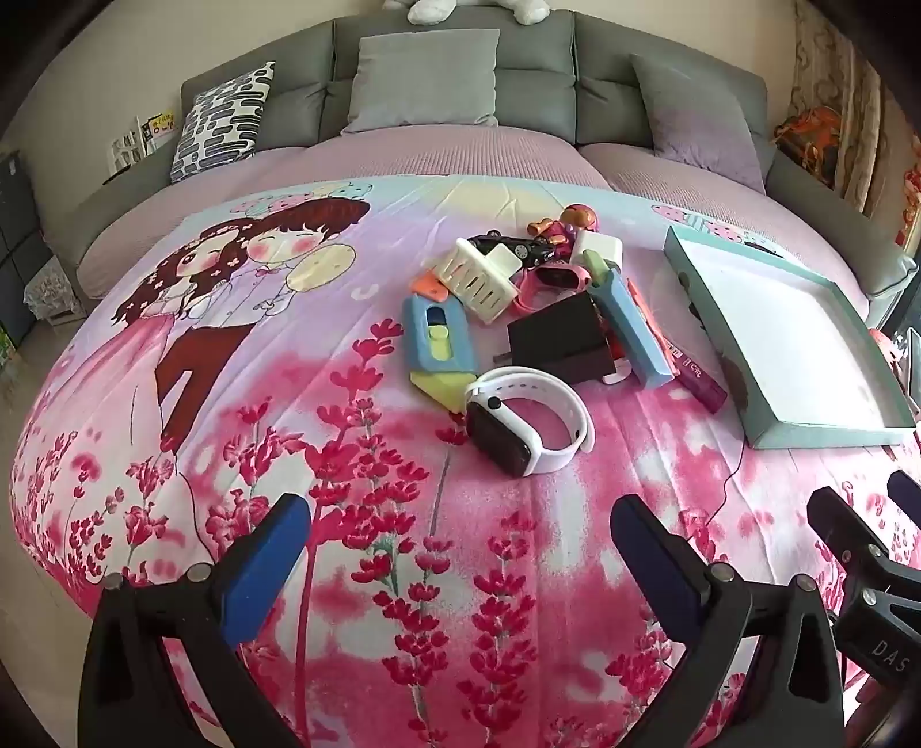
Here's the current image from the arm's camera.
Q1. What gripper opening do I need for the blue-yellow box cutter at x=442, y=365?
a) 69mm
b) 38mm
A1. b) 38mm

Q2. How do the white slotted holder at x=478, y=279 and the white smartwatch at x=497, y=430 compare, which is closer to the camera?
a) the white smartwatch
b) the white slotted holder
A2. a) the white smartwatch

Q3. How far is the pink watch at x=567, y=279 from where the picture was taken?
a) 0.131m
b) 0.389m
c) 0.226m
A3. c) 0.226m

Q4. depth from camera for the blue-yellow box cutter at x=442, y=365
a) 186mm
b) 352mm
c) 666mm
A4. a) 186mm

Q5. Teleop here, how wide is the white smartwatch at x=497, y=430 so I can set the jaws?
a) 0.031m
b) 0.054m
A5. b) 0.054m

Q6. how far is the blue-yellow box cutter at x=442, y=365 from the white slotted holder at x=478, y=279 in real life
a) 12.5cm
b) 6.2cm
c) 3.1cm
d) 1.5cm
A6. b) 6.2cm

